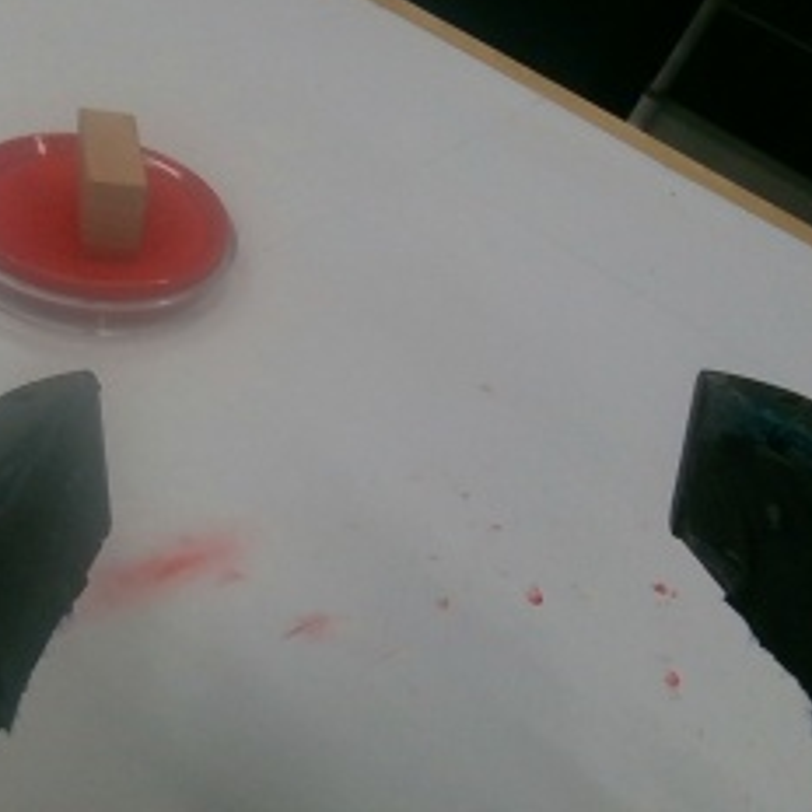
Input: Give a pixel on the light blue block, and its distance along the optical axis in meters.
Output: I can't spot any light blue block.
